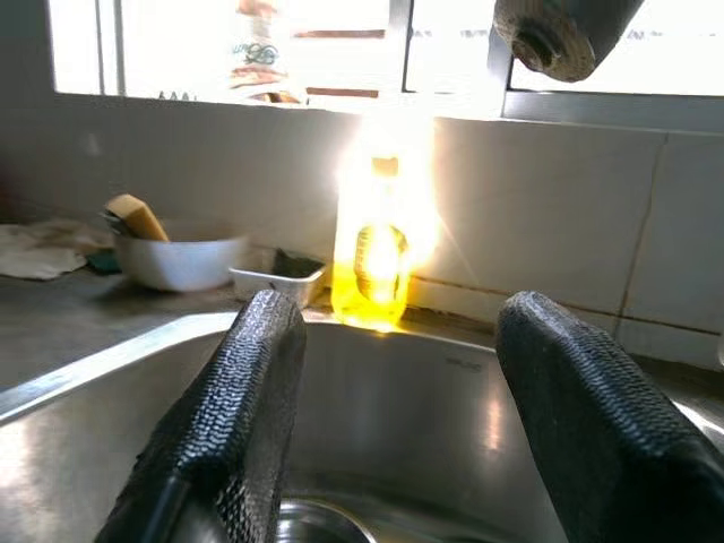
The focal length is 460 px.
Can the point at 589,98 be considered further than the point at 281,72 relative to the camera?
No

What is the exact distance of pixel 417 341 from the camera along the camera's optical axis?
41.7cm

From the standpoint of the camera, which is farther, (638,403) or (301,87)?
(301,87)

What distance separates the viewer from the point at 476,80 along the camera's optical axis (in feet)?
1.589

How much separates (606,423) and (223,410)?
0.052 m

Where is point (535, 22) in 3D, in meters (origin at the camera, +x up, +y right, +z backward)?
(0.088, 0.063, -0.166)

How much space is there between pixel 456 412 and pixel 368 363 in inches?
3.54

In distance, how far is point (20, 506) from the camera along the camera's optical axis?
25.7cm

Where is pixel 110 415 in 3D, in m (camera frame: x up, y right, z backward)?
(-0.100, -0.167, -0.304)

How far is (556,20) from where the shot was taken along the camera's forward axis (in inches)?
6.32

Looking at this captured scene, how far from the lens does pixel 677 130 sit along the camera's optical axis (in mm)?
408

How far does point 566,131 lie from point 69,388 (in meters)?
0.421

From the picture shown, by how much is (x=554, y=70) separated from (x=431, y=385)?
0.298 m

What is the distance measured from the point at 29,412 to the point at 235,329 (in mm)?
253

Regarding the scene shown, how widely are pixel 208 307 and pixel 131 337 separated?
85 millimetres

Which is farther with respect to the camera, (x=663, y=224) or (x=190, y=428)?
(x=663, y=224)

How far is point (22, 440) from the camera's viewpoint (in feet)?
0.834

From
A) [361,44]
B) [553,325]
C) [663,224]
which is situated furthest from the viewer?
[361,44]

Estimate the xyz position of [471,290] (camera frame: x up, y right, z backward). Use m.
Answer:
(-0.024, 0.108, -0.454)

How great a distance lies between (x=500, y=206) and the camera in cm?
43.0

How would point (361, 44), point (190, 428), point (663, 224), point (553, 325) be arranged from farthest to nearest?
point (361, 44) → point (663, 224) → point (553, 325) → point (190, 428)

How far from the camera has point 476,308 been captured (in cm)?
45.5

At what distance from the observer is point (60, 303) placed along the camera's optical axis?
0.410 meters
